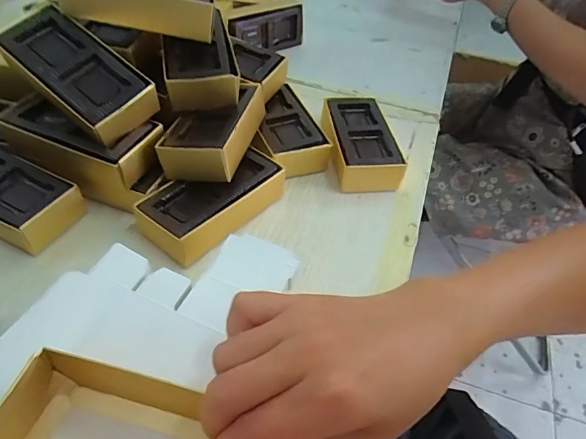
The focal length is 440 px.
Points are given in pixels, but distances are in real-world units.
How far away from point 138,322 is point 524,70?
2.422ft

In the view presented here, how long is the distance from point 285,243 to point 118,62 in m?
0.189

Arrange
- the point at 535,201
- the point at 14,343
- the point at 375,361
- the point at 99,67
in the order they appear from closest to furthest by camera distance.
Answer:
the point at 375,361 → the point at 14,343 → the point at 99,67 → the point at 535,201

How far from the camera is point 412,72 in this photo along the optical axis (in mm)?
574

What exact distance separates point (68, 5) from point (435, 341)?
13.79 inches

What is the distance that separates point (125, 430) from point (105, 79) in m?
0.243

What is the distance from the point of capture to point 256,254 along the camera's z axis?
11.40 inches

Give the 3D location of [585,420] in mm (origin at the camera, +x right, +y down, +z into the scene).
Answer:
(659, 452, 980)

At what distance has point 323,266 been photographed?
343 millimetres

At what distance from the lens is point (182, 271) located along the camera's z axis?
1.079ft

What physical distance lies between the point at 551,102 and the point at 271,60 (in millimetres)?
503

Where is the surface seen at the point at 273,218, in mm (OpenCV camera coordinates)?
(-17, -1, 368)

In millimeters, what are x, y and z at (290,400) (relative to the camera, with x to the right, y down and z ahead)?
(-1, 70, 167)

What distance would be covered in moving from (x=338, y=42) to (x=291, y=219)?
0.357m

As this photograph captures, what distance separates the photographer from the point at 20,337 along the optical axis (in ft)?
0.789

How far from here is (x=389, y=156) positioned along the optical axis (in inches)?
15.33

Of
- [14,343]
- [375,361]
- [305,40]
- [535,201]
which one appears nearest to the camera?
[375,361]

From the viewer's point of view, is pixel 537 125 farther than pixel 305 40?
Yes

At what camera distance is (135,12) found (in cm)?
34.0

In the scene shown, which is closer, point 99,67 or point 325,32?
point 99,67

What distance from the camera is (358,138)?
414 mm

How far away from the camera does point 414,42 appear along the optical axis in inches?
24.82
